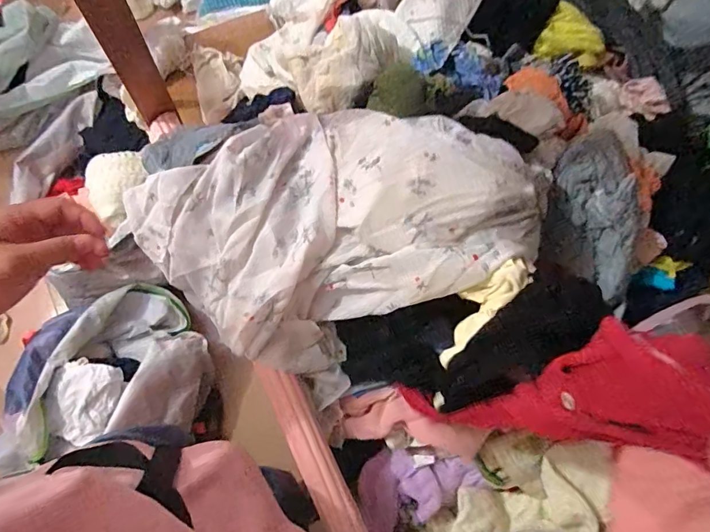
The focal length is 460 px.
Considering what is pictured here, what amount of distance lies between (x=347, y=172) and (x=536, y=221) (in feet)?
0.838

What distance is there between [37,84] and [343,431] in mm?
1501

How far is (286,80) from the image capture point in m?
0.857

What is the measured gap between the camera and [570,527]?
66.3cm

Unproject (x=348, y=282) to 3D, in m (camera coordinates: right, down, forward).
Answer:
(-0.010, 0.021, 0.586)

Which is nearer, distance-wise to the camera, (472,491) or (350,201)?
(350,201)

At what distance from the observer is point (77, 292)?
3.959ft

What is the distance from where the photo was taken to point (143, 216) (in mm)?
616

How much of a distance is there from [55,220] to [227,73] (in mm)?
693

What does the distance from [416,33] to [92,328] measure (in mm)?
993

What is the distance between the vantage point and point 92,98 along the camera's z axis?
125.2cm

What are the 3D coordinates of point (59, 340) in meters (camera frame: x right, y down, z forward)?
(-0.695, 0.175, 1.039)

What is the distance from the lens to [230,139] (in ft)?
1.915

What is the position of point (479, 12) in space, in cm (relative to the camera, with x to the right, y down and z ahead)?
(23.7, -48.5, 89.9)

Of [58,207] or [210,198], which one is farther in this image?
[210,198]

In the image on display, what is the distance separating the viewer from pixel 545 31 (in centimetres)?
89.9

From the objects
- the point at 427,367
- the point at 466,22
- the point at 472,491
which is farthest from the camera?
the point at 466,22

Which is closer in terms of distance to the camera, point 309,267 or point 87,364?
point 309,267

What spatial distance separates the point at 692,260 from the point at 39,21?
1.814 m

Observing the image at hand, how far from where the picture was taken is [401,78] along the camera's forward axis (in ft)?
2.217

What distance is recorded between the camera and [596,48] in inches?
36.38

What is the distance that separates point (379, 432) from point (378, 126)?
1.369 feet

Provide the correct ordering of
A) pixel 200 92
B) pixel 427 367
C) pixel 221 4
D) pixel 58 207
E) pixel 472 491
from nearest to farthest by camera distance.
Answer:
pixel 58 207
pixel 427 367
pixel 472 491
pixel 200 92
pixel 221 4
